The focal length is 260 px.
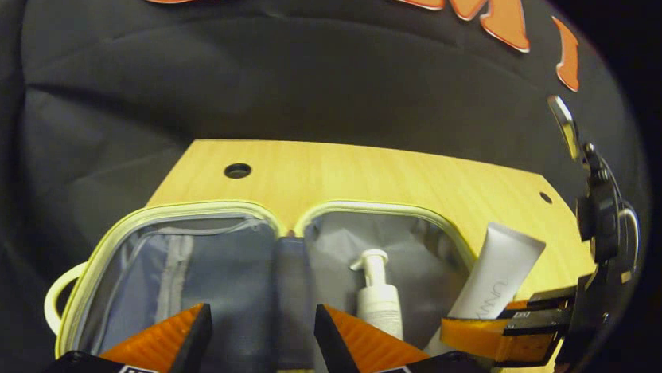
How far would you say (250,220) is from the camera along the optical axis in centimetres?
30.0

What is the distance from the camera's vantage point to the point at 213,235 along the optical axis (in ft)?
0.937

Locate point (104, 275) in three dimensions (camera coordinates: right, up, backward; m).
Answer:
(-0.230, -0.105, -0.171)

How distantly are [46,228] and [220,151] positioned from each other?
566 mm

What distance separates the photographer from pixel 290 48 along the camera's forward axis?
0.387 metres

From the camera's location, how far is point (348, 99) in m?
0.486

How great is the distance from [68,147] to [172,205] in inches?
18.43

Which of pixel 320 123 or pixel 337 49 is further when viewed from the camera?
pixel 320 123

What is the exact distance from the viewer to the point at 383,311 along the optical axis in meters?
0.227

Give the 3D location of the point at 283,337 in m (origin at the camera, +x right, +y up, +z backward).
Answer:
(-0.030, -0.136, -0.168)

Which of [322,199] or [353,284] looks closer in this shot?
[353,284]

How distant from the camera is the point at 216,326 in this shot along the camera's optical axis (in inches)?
7.30

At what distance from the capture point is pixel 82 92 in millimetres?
336

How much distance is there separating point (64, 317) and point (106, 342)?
0.180 feet

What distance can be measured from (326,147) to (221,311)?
1.568 ft

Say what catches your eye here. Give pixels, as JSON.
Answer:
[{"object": "tube", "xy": [496, 274]}, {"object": "mesh pocket", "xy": [170, 274]}]

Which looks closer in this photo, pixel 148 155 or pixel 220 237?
pixel 220 237

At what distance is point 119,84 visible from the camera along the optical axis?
14.29 inches
